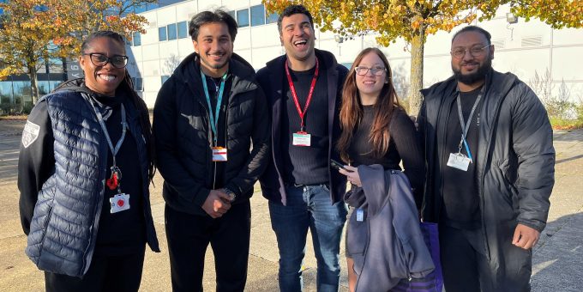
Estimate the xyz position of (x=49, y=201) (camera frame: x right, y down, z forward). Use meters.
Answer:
(-1.40, 0.32, 2.40)

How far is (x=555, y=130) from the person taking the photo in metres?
14.5

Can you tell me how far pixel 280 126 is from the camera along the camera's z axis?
3.19m

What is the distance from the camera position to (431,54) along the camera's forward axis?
746 inches

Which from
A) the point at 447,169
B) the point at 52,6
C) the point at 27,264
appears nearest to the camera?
the point at 447,169

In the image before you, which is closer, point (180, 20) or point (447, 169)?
point (447, 169)

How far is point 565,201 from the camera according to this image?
6312 mm

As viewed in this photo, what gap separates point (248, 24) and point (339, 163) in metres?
25.2

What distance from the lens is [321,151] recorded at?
3168 millimetres

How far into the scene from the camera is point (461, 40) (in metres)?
2.88

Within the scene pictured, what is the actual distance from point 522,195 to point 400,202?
791 mm

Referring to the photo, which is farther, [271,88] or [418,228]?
[271,88]

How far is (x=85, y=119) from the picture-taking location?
7.96 ft

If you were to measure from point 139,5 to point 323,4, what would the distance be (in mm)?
15074

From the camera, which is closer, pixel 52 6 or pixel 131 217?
pixel 131 217

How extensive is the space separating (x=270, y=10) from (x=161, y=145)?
5966mm

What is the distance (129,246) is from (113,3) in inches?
800

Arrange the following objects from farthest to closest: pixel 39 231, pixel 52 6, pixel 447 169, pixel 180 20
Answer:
1. pixel 180 20
2. pixel 52 6
3. pixel 447 169
4. pixel 39 231

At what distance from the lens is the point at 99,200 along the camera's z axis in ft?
8.01

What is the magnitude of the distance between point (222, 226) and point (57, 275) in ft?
3.68

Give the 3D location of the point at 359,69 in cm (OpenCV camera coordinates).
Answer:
(48, -53, 291)

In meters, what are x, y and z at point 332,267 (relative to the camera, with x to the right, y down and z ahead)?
(0.32, 0.95, 3.25)

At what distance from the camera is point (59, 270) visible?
2.38 meters
